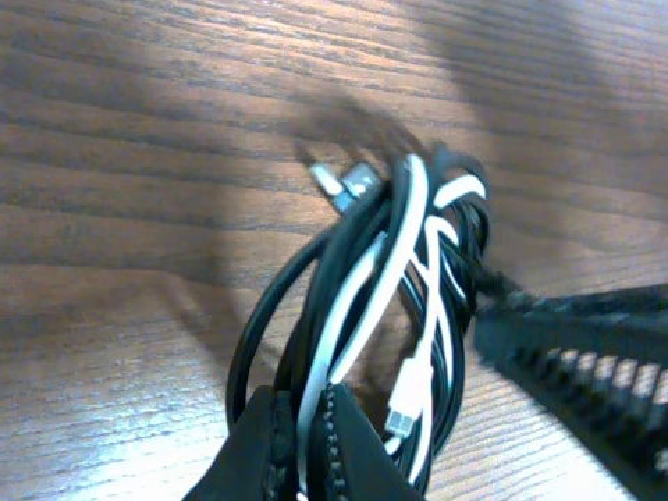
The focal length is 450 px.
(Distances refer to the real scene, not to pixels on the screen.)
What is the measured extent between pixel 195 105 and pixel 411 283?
0.322ft

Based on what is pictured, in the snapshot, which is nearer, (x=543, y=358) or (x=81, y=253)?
(x=81, y=253)

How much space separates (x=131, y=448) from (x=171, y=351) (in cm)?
2.9

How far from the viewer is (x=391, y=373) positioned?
6.78 inches

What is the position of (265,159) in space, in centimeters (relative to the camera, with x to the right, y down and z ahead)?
(-2.4, -3.1, 15.4)

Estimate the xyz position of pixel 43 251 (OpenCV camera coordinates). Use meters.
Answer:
(-0.080, 0.000, 0.119)

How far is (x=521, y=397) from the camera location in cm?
20.5

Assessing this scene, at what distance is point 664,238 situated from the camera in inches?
10.76

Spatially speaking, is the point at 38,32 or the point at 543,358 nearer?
the point at 38,32

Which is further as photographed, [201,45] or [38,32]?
[201,45]

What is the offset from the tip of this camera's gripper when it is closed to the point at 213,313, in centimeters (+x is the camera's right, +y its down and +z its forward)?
(-3.1, -1.4, 4.6)

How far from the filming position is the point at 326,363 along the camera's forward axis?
9.3cm

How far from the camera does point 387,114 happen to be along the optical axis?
18.1 cm

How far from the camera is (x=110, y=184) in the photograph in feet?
0.423

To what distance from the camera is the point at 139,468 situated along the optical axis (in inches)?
4.99

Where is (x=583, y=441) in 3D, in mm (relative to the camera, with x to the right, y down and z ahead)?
(77, 59, 144)

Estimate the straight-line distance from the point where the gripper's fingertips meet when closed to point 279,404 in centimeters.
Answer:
1.2

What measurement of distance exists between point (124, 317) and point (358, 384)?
0.276 feet

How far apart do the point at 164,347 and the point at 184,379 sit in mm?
12

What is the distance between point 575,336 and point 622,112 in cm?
18.6

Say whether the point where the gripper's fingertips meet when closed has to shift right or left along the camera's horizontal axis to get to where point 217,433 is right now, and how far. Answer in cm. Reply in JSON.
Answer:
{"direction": "left", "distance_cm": 2.9}

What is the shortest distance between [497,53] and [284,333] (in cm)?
16.5

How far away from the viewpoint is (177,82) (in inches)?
5.56

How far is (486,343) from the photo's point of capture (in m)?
0.165

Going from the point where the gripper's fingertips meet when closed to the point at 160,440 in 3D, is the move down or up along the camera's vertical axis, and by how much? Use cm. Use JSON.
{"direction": "down", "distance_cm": 2.3}
